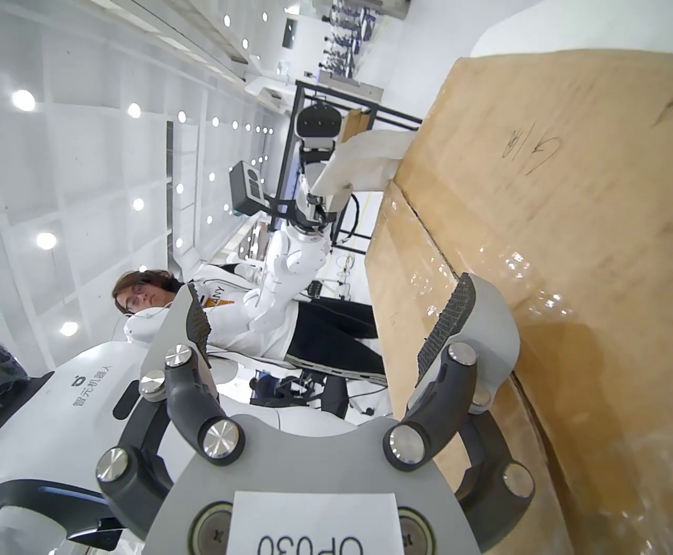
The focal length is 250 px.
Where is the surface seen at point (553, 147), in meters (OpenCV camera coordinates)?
(0.112, -0.059, 0.110)

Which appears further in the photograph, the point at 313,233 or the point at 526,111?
the point at 313,233

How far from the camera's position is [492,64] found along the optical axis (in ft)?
0.529

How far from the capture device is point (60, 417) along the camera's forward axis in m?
0.337

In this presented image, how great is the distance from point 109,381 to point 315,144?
48.0 centimetres

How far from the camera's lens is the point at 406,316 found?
0.723ft

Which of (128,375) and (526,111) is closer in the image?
(526,111)

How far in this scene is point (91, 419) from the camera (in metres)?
0.346

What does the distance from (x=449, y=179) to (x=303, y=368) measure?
0.907 metres

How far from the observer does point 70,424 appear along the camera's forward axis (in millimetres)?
334

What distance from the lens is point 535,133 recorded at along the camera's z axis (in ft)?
0.397

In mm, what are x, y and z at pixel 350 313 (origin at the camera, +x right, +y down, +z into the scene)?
(119, 182, 1060)

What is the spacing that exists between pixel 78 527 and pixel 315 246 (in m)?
0.544

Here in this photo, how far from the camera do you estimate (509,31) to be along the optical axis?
1.168ft

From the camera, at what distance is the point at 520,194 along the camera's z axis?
126 mm

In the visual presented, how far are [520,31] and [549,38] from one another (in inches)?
3.11

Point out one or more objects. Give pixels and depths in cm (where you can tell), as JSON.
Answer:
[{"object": "box", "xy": [526, 211], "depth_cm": 12.1}, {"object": "raised tape strip", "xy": [369, 158]}]
